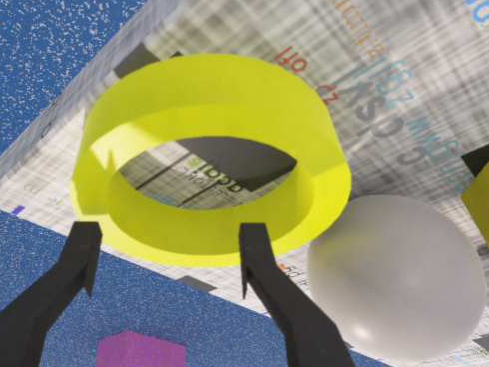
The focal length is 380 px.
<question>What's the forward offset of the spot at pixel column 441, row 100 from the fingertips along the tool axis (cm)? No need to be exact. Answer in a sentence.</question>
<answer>I'd say 3 centimetres.</answer>
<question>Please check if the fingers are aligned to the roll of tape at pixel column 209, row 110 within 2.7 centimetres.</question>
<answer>nope</answer>
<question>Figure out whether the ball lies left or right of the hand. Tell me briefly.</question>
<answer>Right for the ball.</answer>
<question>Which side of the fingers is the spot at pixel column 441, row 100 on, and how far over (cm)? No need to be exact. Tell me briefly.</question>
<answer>Looks like 10 centimetres to the right.</answer>
